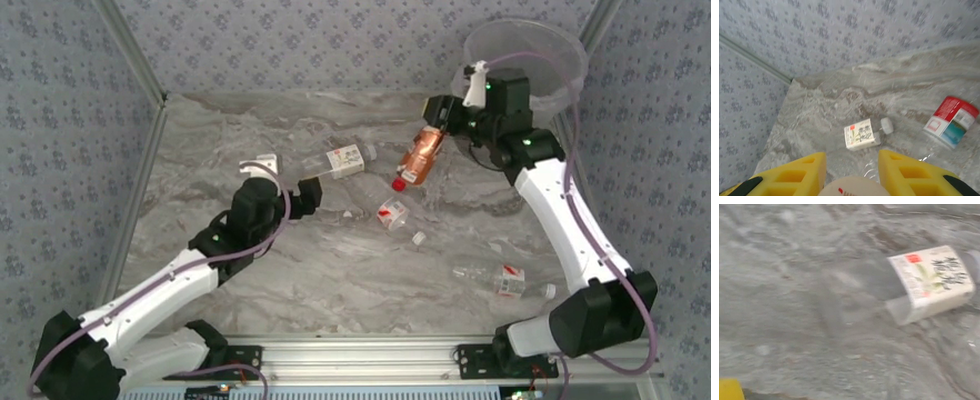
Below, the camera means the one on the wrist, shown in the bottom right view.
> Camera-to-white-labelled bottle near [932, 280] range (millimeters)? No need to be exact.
315 mm
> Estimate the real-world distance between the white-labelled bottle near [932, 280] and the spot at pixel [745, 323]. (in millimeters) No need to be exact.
181 mm
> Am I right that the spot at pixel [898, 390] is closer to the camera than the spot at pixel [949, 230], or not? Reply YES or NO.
YES
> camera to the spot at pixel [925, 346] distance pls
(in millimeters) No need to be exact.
331 mm
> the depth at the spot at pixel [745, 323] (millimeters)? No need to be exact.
316 mm
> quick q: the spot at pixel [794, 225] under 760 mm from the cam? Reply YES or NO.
YES
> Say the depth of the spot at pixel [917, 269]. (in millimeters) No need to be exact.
317 mm
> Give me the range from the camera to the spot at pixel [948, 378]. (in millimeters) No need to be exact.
316 mm
